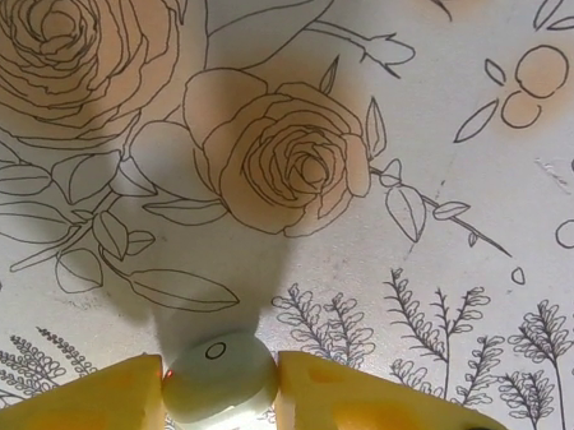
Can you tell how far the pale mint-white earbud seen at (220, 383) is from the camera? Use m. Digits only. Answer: 0.086
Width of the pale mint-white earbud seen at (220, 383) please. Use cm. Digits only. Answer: 2.1
